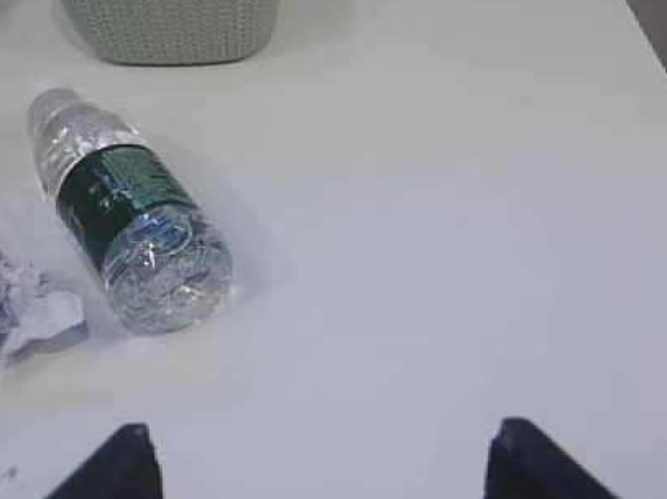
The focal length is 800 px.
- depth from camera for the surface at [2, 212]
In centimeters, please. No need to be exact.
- roughly 46 centimeters
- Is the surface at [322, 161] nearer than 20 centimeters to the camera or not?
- no
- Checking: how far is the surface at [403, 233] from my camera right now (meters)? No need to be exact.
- roughly 0.45 meters
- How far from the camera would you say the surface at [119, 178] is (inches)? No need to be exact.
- roughly 16 inches
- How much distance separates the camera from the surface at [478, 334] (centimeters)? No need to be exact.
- roughly 41 centimeters
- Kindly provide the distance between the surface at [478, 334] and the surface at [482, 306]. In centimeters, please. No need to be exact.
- roughly 2 centimeters
